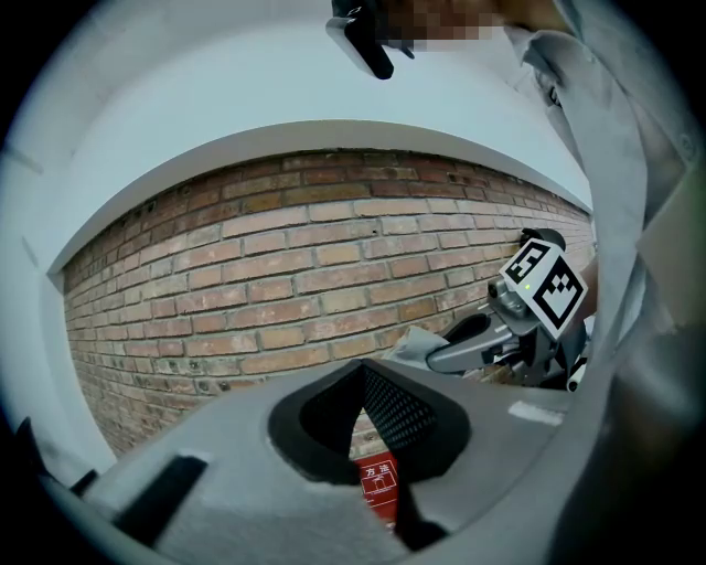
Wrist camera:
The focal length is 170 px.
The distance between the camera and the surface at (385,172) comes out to 451 mm.
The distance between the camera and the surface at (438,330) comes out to 440 mm.
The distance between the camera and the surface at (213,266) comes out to 356 mm.
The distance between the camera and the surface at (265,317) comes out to 370 mm.
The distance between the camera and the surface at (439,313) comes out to 446 mm.
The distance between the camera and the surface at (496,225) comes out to 517 mm.
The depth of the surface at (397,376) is 80 mm.
